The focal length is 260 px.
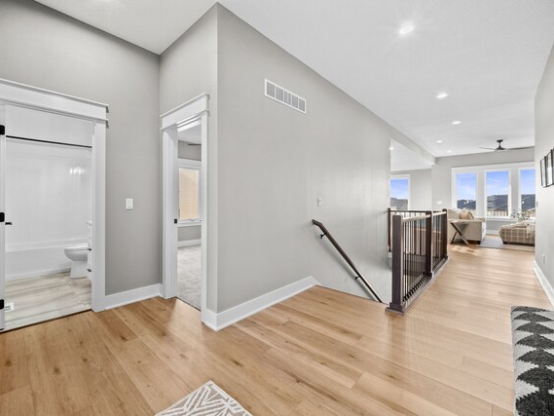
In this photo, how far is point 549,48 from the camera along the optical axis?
317 centimetres

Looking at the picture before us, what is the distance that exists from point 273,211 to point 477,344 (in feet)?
6.79

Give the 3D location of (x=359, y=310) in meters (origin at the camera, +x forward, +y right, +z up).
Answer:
(2.66, 0.82, -1.03)

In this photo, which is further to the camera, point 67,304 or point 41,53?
point 67,304

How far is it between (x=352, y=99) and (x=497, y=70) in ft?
6.34

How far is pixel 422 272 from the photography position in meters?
4.29

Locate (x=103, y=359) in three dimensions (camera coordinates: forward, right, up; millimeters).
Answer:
(1871, -1275, -1107)

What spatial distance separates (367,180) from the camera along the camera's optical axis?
5.15 metres

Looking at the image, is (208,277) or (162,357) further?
(208,277)

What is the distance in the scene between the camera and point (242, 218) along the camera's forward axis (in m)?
2.57

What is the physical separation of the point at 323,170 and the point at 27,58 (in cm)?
337

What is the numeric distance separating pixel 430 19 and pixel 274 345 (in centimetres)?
337

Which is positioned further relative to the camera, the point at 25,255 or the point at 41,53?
the point at 25,255

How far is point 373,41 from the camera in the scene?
2.96 metres

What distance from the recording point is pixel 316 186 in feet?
11.9

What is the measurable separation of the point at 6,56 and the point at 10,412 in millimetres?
2651

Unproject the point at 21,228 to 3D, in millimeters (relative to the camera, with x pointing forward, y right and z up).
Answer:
(4138, -4195, -335)

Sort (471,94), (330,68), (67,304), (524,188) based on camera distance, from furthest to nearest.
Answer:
1. (524,188)
2. (471,94)
3. (330,68)
4. (67,304)

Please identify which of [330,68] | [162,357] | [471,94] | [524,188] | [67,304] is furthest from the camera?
[524,188]

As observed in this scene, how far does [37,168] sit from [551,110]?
7.43 metres

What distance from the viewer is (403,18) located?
2.61m

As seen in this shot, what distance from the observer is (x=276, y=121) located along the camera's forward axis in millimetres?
2949

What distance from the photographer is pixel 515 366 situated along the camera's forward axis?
113 centimetres
